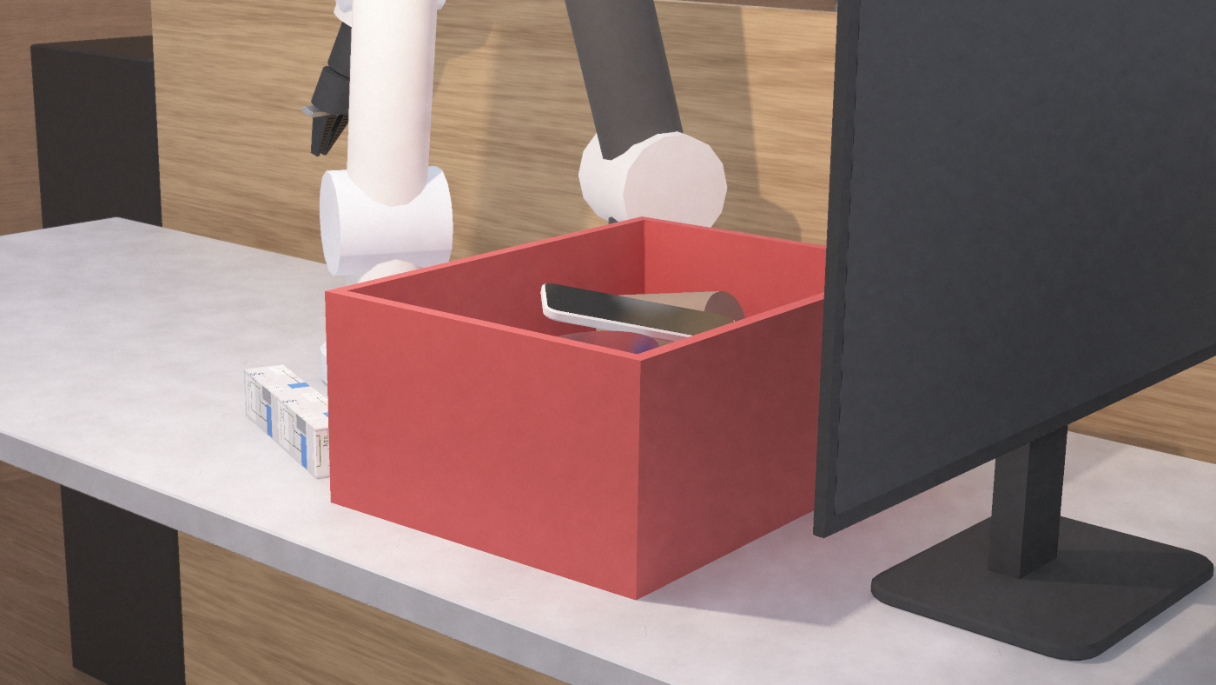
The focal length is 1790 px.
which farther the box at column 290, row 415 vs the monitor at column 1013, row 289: The box
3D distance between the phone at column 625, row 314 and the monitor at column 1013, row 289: 1.2 feet
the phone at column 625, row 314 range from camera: 4.6 feet
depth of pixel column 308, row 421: 4.8 feet
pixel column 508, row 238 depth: 7.0 feet
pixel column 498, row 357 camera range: 4.1 feet
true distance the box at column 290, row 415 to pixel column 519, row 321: 0.7 feet
